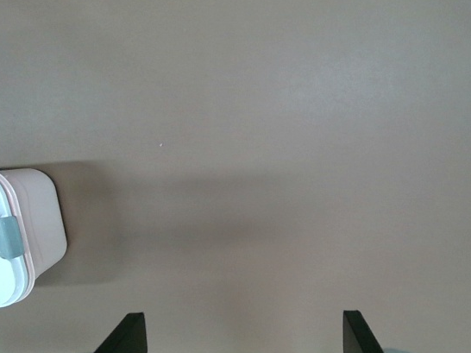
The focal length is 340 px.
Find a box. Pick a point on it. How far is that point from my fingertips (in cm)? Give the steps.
Where the fingertips would meet: pixel (244, 318), depth ~ 16.4 cm
Box: pixel (15, 247), depth ~ 51.1 cm
Forward = object depth - fingertip depth = 51.1 - 16.4 = 34.7 cm
Right of the fingertips ~ -37.7 cm
Down from the fingertips ~ 1.9 cm
Straight-line distance = sqrt(forward**2 + right**2 + down**2) = sqrt(34.7**2 + (-37.7)**2 + 1.9**2) = 51.3 cm
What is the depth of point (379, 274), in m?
0.659
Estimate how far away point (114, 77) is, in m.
0.609
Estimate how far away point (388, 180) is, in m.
0.618
